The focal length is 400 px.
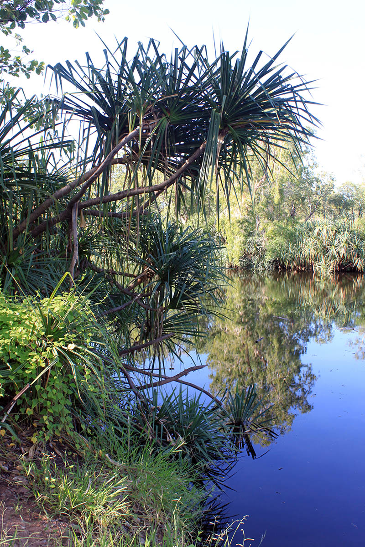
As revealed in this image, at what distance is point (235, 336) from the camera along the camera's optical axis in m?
9.91

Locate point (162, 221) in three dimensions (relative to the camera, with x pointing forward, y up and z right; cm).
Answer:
(443, 58, -22)

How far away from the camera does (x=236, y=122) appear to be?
3217 mm

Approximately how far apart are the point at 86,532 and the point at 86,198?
11.4 ft

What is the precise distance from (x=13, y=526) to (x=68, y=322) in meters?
1.12

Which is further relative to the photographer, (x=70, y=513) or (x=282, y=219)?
(x=282, y=219)

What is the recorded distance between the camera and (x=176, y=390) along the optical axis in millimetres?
6066

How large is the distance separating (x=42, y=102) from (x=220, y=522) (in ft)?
12.9

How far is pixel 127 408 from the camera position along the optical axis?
409 centimetres

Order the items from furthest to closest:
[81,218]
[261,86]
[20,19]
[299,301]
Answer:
[299,301] → [20,19] → [81,218] → [261,86]

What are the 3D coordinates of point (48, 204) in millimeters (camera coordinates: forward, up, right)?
(3391, 589, -1142)

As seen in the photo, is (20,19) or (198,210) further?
(20,19)

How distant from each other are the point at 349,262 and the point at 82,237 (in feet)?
68.3

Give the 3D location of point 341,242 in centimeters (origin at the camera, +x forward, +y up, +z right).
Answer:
(2072, 163, 831)

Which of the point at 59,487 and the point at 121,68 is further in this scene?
the point at 121,68

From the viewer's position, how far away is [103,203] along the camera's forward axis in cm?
353

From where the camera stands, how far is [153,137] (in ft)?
11.8

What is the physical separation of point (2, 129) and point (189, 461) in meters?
3.34

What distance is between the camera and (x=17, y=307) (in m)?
2.57

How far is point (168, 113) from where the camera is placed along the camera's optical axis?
342 cm

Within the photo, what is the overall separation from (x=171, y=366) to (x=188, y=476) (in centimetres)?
348

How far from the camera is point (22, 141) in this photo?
3250 mm

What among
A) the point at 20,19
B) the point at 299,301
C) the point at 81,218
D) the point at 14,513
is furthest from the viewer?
the point at 299,301
